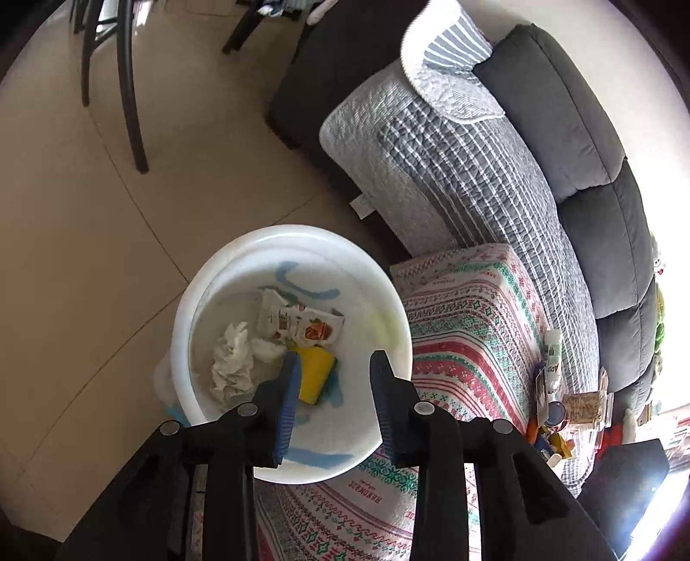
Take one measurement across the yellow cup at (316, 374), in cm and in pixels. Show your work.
Actual span ≈ 5.8 cm
Edges: (314, 345), (319, 396)
Span in the image = √((319 − 314)² + (396 − 345)²) = 51 px
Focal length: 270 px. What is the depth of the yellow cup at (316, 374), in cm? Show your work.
Distance = focal length × actual span / span in the image = 270 × 5.8 / 51 = 30.7 cm
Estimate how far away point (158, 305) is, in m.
0.390
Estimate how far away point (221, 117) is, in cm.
52.9
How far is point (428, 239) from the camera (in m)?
0.509
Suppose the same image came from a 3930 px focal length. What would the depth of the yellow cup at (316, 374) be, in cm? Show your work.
Distance = focal length × actual span / span in the image = 3930 × 5.8 / 51 = 446.9 cm
